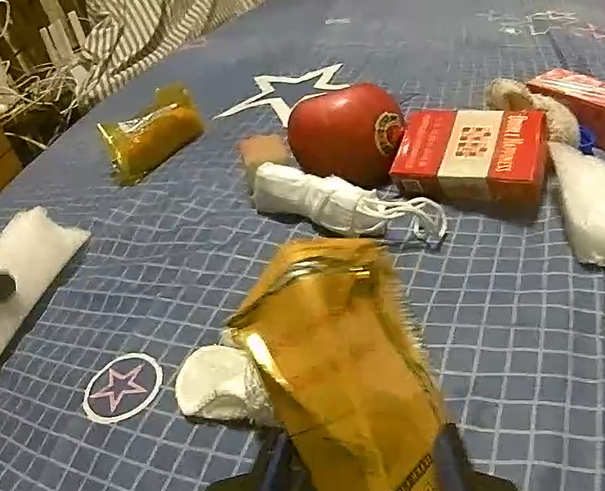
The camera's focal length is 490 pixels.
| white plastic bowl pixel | White plastic bowl not visible |
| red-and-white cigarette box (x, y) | x=473, y=158 |
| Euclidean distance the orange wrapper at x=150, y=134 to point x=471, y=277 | 12.0 in |
